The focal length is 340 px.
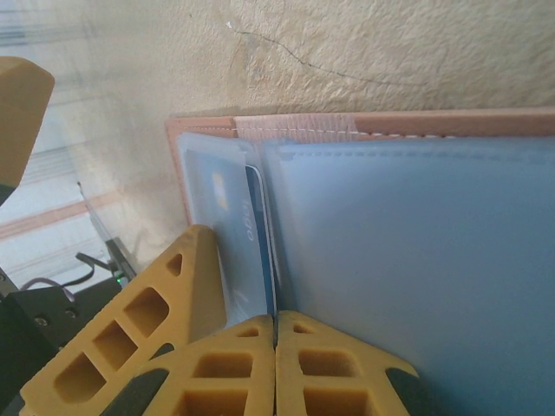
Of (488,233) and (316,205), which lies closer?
(488,233)

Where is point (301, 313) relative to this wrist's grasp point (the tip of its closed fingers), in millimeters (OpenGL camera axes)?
(6, 4, 0)

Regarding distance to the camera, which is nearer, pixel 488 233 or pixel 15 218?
pixel 488 233

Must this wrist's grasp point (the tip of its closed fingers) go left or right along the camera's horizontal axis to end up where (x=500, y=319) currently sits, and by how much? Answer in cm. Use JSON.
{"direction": "right", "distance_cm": 3.3}

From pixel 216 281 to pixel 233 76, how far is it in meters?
0.064

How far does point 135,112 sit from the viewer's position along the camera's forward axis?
0.175m

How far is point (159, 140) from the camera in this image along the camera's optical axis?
0.525ft

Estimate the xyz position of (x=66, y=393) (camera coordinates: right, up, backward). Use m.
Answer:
(-0.054, -0.049, -0.088)

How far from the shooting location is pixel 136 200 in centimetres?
25.1

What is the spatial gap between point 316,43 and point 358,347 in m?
0.062

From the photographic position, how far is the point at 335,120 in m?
0.067

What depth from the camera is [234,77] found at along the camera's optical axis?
0.298ft

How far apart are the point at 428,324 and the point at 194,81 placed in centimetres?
9.5

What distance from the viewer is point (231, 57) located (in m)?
0.089

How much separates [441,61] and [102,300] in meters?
0.428

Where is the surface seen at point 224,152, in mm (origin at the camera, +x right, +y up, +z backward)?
(-15, 16, -100)

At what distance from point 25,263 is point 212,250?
0.693 meters

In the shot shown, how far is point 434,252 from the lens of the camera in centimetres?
5.5

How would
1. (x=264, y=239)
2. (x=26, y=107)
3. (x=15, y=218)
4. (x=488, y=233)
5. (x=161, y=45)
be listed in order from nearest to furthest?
(x=488, y=233) < (x=264, y=239) < (x=161, y=45) < (x=26, y=107) < (x=15, y=218)

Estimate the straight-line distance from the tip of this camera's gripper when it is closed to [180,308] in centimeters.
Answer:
2.8

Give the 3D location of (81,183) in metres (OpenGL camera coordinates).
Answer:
(-0.324, 0.038, -0.569)

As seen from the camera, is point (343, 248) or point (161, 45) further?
point (161, 45)

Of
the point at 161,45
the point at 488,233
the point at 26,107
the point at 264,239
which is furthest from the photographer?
the point at 26,107

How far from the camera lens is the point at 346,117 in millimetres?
65

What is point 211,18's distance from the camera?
0.295ft

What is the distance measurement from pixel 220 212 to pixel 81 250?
695mm

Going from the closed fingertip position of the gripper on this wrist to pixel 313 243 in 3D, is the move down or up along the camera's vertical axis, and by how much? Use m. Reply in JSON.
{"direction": "up", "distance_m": 0.025}
